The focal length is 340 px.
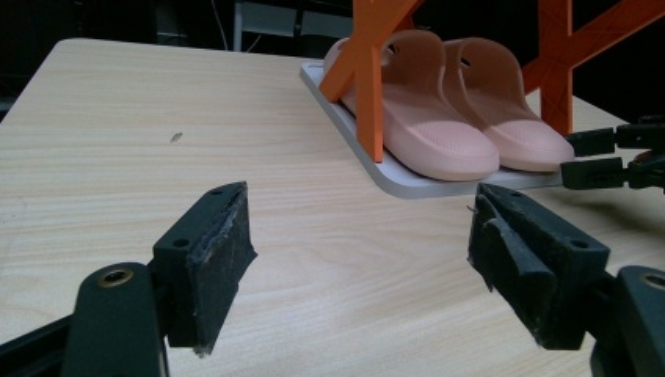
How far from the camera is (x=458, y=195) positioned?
0.279 meters

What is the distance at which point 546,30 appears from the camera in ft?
1.197

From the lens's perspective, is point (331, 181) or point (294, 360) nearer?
point (294, 360)

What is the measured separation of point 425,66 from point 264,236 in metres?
0.249

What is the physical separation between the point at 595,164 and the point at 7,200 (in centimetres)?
40.0

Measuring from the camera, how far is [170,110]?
297 millimetres

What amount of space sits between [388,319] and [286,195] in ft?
0.350

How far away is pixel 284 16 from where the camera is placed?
1.790 m

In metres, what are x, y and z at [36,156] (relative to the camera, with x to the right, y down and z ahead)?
(-0.191, -0.021, 0.218)

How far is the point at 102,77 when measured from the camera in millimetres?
321

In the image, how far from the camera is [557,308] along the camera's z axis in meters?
0.069

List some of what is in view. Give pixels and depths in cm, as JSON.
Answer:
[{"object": "grey base plate", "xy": [408, 183], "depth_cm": 25.9}]

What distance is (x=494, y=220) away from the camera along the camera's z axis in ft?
0.294

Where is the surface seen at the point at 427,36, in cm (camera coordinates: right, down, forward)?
(9.1, -14.5, 32.5)

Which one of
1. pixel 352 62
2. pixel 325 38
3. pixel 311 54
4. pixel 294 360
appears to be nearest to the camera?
pixel 294 360

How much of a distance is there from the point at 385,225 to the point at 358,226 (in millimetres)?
20

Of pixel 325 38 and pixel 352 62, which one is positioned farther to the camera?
pixel 325 38

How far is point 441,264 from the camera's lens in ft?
0.699
